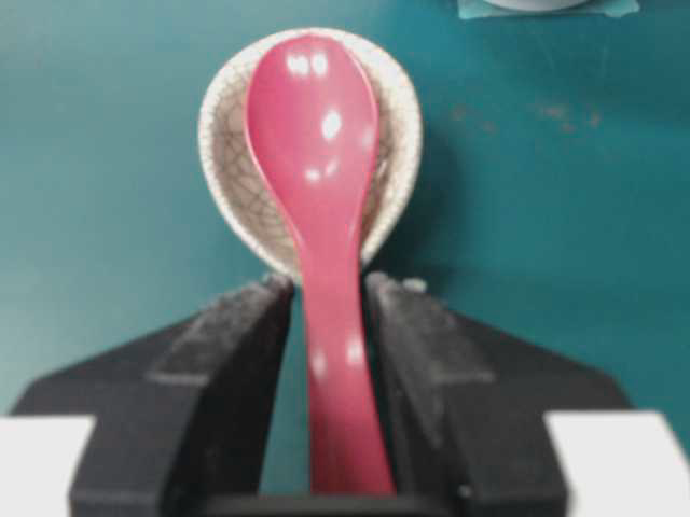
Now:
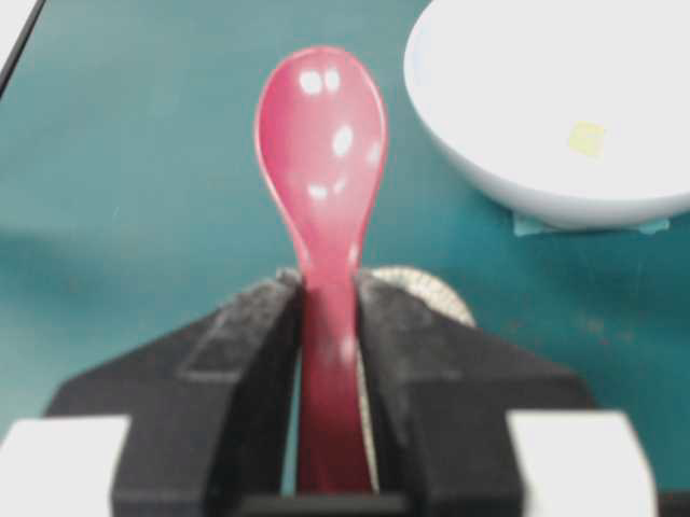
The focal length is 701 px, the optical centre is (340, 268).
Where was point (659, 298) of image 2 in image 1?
[628, 83]
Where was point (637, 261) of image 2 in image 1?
[603, 45]
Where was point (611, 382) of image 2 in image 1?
[575, 171]
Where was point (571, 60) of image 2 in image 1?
out of view
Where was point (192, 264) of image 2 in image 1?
[60, 50]
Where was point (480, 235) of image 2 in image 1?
[418, 19]
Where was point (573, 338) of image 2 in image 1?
[529, 125]
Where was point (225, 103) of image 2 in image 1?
out of view
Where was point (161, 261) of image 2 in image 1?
[19, 47]
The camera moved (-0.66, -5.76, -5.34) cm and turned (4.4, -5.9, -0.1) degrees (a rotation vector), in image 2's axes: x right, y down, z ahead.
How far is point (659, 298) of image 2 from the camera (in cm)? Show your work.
Same point in image 1: (628, 83)
Lens distortion: small
Corrected for the turn = (628, 83) rotated by (-4.4, 5.9, 0.1) degrees = (711, 133)
Parallax in y = 133 - 298 = -165 px
Pixels from centre = 133 - 268 = -135 px
Depth = (focal length * move down - pixels from centre * move ahead) / parallax = (701 * (-5.76) - (-135) * (-5.34)) / (-165) = (-4037.76 - 720.9) / (-165) = -4758.66 / (-165) = 28.8 cm
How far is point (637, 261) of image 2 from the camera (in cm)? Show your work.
Same point in image 1: (603, 45)
Lens distortion: small
Corrected for the turn = (603, 45) rotated by (-4.4, 5.9, 0.1) degrees = (683, 95)
Parallax in y = 95 - 261 = -166 px
Pixels from centre = 95 - 268 = -173 px
Depth = (focal length * move down - pixels from centre * move ahead) / parallax = (701 * (-5.76) - (-173) * (-5.34)) / (-166) = (-4037.76 - 923.82) / (-166) = -4961.58 / (-166) = 29.9 cm
